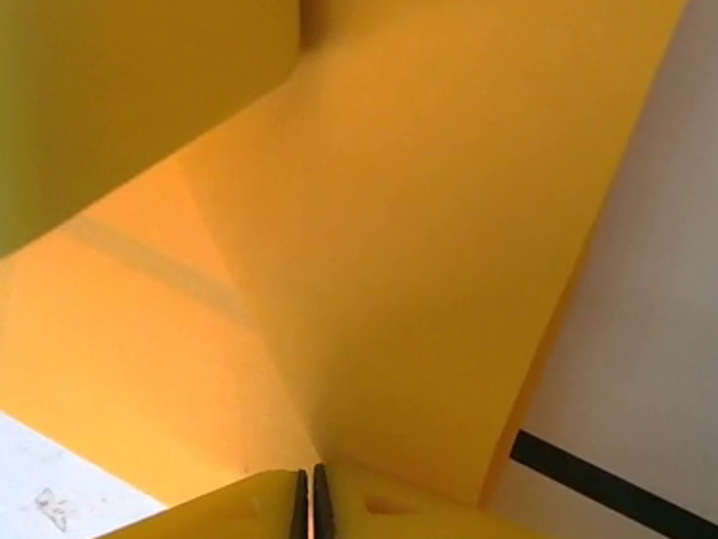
Input: Which of these two is further from the camera: the surface at (682, 139), the surface at (220, 255)? Tell me briefly.
Output: The surface at (220, 255) is the more distant one.
Input: Check the photo: how much farther is the surface at (189, 162) than the surface at (226, 116)? Tell me briefly.
Output: Close to 2.7 cm.
Input: The surface at (220, 255) to the surface at (445, 347), how far? Tell me briefly.
Output: It's about 3.0 cm.
Input: What depth would a depth sensor at the camera report for the surface at (589, 387)? Tell me briefly.
Output: The camera is 8.4 cm from the surface at (589, 387).
Input: Estimate depth: the surface at (674, 310). Tell me briefly.
Output: It's 7.9 cm away.
